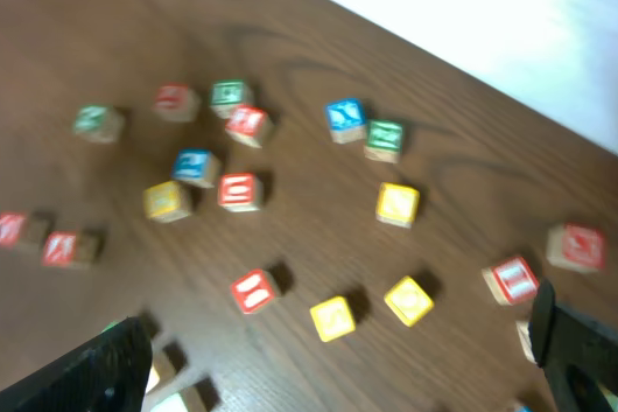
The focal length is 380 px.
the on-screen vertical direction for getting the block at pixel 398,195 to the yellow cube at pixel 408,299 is down
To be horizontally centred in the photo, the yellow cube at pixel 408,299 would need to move left.
